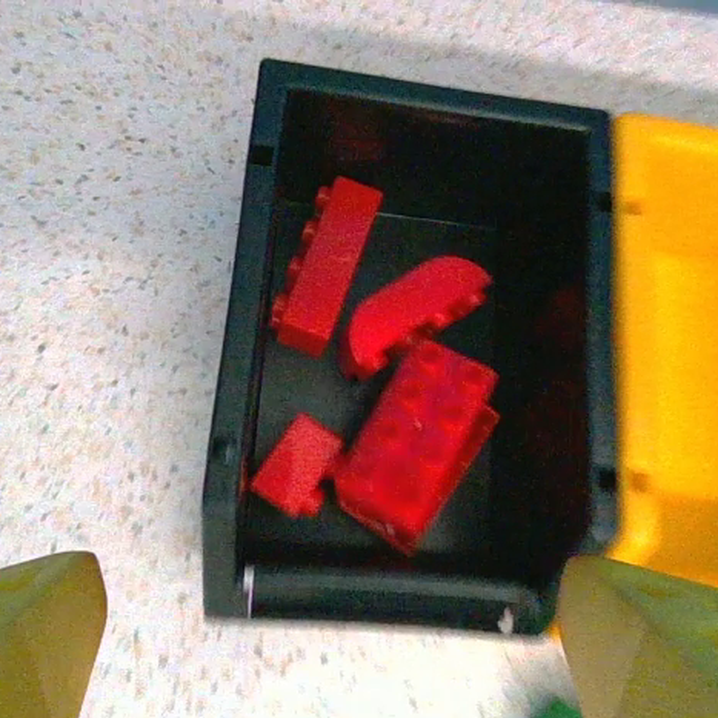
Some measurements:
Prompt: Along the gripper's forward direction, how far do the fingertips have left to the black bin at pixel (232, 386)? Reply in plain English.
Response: 3.2 inches.

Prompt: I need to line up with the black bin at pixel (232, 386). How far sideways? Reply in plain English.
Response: Roughly 1.1 inches left.

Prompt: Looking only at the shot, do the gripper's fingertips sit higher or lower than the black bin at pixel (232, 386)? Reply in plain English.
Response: In the shot, the gripper's fingertips appear lower than the black bin at pixel (232, 386).

